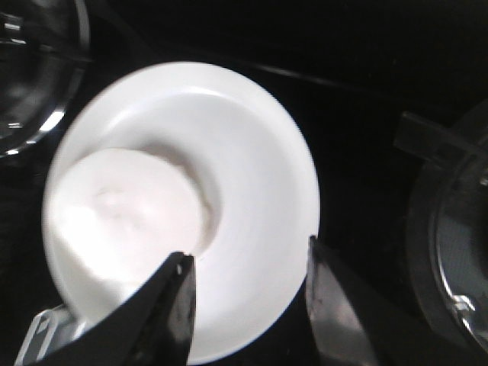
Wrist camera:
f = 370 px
What translation, sideways and vertical only, points the jaws at the plate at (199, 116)?
left: 0.03 m, then up: 0.02 m
What's the along-axis gap between the gripper tips and the plate?
approximately 0.16 m
